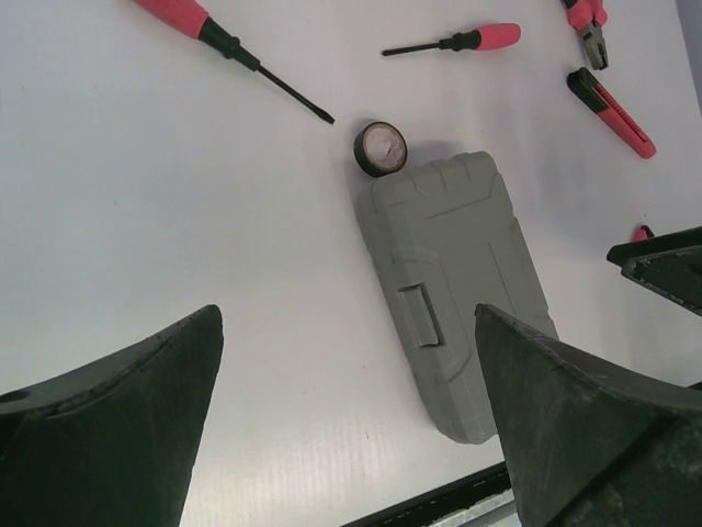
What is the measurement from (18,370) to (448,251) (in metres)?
0.260

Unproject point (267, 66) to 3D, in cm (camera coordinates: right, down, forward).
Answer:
(-6.3, -14.4, 30.8)

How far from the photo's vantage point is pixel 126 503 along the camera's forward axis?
8.7 centimetres

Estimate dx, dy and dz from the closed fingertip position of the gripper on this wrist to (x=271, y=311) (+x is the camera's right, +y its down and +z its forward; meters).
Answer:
(-0.053, 0.012, 0.134)

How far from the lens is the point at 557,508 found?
3.59 inches

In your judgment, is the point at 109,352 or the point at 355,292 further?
the point at 355,292

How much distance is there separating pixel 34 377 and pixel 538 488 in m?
0.242

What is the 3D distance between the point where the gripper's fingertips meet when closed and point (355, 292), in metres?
0.165

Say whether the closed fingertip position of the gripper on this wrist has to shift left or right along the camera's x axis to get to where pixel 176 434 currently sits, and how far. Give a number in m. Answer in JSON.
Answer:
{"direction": "left", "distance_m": 0.044}

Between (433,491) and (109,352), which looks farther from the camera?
(433,491)

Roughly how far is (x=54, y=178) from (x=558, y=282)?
0.416 meters

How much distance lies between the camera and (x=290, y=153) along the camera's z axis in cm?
30.6

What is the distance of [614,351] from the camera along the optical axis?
44.0 centimetres

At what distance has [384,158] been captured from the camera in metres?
0.336

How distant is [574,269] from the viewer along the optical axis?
431 mm

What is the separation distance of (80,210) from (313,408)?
187mm

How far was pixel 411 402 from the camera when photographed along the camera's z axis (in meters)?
0.321

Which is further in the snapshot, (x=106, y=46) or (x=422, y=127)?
(x=422, y=127)

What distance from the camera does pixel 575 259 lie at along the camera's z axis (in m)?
0.433

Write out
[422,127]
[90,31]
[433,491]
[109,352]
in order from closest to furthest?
1. [109,352]
2. [90,31]
3. [433,491]
4. [422,127]

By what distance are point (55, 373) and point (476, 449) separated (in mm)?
298

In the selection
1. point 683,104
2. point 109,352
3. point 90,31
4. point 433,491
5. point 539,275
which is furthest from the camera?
point 683,104

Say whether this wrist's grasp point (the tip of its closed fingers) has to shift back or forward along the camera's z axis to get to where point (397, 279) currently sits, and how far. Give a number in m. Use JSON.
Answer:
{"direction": "forward", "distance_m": 0.147}

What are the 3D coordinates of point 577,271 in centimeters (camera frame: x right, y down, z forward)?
(22.7, 0.7, 43.2)

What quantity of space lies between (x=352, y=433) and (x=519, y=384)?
8.20 inches

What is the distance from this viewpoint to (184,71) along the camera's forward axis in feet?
0.919

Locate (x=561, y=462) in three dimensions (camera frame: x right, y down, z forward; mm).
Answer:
(44, 42, 90)
